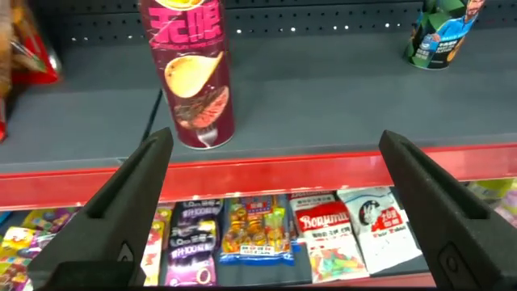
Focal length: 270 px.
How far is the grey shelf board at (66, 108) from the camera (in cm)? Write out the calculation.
Actual span ≈ 17.6 cm
Endpoints: (13, 111), (153, 104)
Apparent span = √((153 − 13)² + (111 − 104)²) = 140 px
Depth = focal length × actual span ÷ apparent span = 270 × 17.6 ÷ 140 = 33.9 cm
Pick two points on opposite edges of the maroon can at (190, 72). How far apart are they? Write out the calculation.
Actual span ≈ 6.0 cm
Endpoints: (159, 75), (228, 69)
Apparent span = √((228 − 159)² + (75 − 69)²) = 69 px
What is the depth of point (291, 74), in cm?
39.1
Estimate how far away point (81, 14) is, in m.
0.455
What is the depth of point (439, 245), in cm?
8.8
